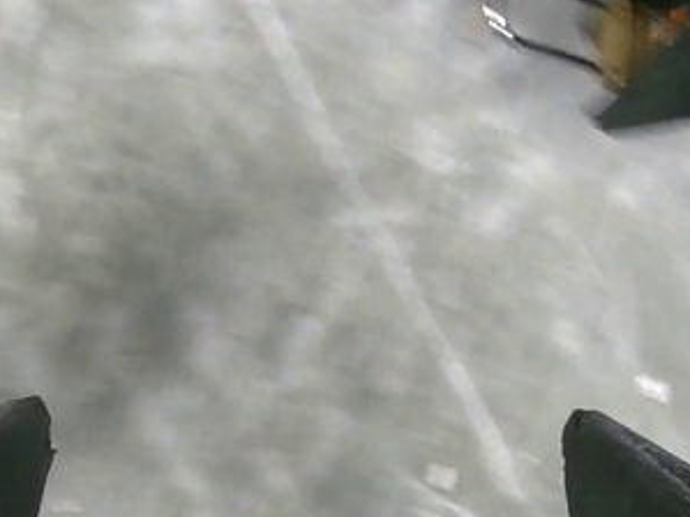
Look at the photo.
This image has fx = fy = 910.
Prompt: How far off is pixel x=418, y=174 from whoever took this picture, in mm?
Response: Roughly 344 mm from the viewpoint.

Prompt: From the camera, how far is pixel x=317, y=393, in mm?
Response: Maybe 314 mm.

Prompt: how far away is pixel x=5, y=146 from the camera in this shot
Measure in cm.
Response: Close to 28.5 cm.

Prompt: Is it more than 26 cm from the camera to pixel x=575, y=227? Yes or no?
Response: yes

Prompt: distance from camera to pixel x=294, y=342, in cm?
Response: Roughly 31.3 cm from the viewpoint.

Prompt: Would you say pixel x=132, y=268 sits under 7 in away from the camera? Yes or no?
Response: no

